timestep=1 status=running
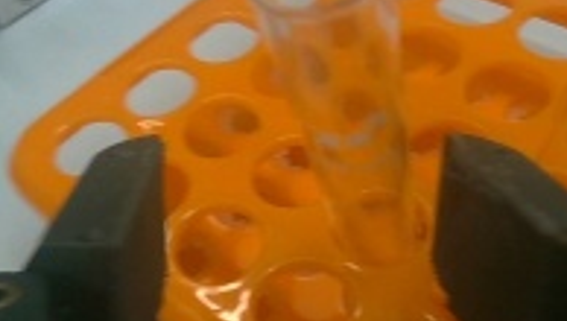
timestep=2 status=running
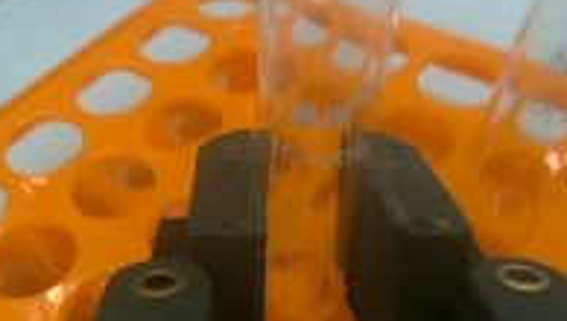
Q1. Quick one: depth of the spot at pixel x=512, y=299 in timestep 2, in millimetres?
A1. 69 mm

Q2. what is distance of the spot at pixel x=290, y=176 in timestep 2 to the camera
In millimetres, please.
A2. 84 mm

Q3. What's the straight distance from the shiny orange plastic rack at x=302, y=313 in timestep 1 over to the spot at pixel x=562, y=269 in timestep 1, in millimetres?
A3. 54 mm

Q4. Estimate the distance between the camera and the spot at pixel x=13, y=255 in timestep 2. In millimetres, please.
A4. 121 mm

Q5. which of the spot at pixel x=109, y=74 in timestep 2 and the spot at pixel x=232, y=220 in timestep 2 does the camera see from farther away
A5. the spot at pixel x=109, y=74 in timestep 2

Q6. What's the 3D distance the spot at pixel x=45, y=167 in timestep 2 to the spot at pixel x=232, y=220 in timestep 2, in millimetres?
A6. 83 mm

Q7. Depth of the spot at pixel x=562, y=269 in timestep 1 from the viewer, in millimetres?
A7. 70 mm

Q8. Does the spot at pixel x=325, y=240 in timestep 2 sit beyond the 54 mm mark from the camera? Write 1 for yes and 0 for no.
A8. 1

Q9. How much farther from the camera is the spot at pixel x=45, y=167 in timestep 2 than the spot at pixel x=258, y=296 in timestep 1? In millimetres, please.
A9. 29 mm

